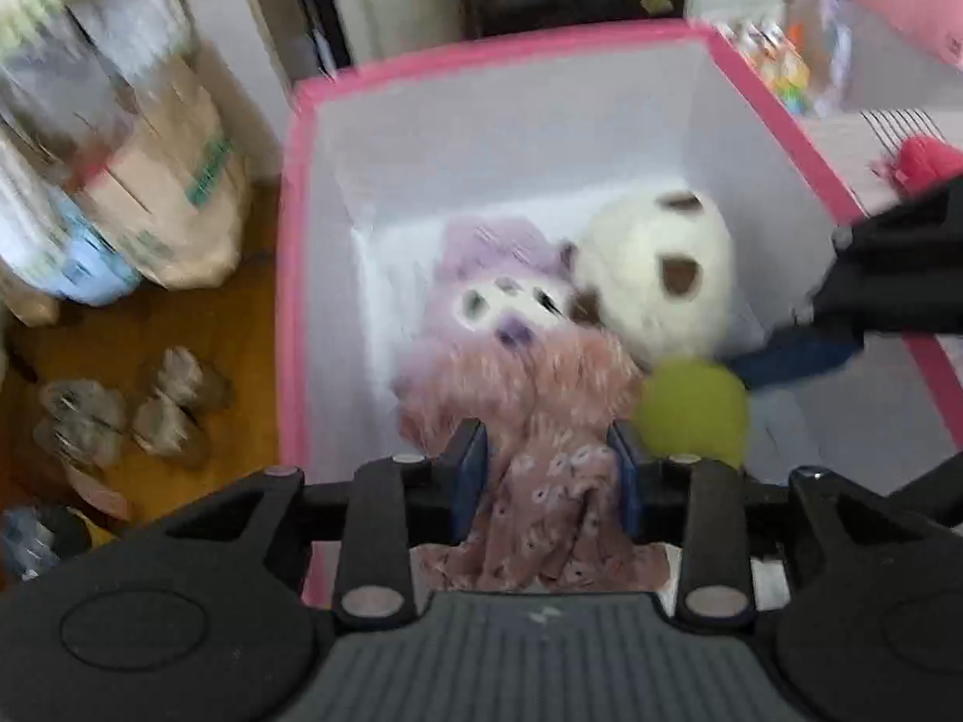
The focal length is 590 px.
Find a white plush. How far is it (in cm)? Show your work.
Position in the image: (657, 257)
Edges: (578, 290), (733, 267)
Span in the image = √((733 − 578)² + (290 − 267)²) = 157 px
Actual span ≈ 7.0 cm
Distance = focal length × actual span ÷ span in the image = 590 × 7.0 ÷ 157 = 26.3 cm
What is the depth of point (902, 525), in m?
0.075
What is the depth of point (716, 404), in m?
0.176
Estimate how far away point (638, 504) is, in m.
0.105
